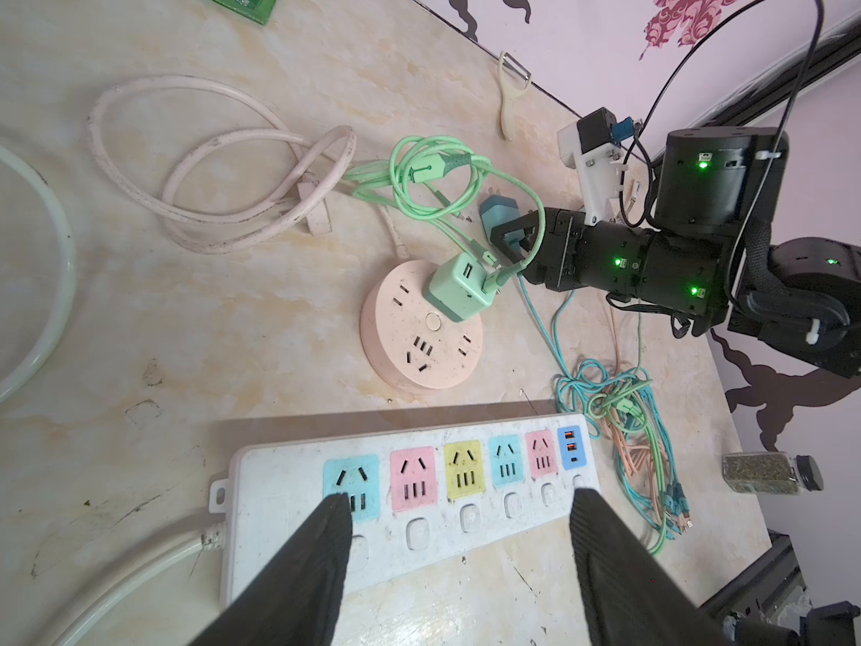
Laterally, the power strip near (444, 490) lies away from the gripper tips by 0.3 in left.
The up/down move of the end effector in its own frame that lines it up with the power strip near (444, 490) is 5.1 in down.
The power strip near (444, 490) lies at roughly 9.8 in from the camera.
